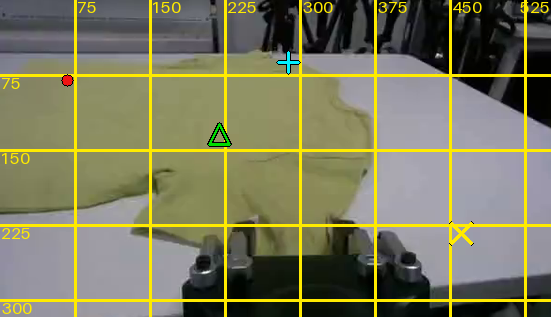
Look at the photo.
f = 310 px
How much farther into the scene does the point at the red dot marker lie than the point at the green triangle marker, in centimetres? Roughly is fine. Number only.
14
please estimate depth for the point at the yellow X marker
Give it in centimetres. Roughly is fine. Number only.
23
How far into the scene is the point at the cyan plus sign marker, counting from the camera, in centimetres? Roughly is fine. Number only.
62
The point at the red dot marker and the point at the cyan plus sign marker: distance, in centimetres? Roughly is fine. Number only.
38
